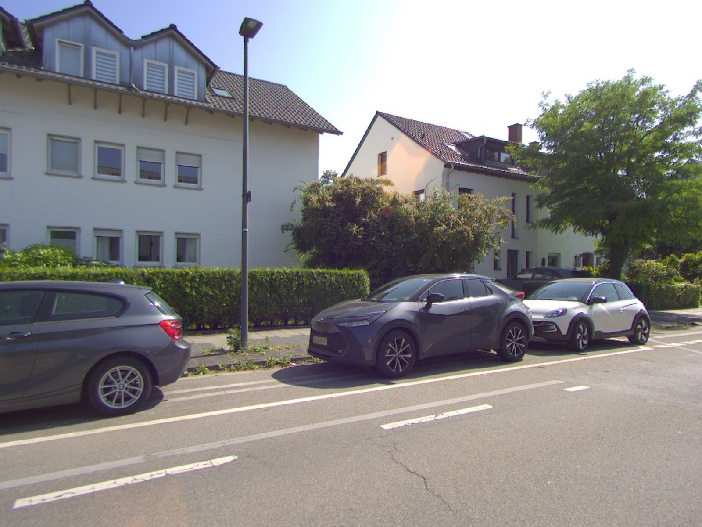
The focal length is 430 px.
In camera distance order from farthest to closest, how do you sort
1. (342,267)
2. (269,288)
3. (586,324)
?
1. (342,267)
2. (269,288)
3. (586,324)

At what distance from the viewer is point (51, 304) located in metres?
4.42

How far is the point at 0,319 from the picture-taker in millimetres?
4130

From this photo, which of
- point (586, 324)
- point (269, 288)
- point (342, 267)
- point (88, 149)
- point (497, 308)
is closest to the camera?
point (497, 308)

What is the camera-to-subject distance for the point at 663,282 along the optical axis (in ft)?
66.9

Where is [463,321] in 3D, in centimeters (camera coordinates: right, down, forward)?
(186, 93, 723)

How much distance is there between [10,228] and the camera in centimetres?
1271

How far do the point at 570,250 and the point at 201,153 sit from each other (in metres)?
22.3

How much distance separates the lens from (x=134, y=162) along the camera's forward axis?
570 inches

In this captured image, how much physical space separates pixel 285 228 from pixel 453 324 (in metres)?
11.2

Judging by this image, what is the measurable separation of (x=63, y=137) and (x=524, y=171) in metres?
21.4

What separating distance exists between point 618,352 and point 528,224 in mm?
17900

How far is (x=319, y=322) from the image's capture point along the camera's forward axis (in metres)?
6.58

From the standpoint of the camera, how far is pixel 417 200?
50.8ft

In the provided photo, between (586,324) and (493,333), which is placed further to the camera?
(586,324)

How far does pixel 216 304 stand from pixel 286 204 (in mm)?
7721

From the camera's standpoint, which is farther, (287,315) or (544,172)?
(544,172)

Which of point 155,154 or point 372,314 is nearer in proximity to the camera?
point 372,314

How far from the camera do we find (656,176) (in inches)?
701

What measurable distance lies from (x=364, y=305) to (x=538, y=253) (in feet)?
70.7

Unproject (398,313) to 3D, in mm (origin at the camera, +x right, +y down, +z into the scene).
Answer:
(744, 755, 6785)

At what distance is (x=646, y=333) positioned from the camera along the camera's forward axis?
1054 cm

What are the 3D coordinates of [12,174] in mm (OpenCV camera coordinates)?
(-10094, -2562, 12737)
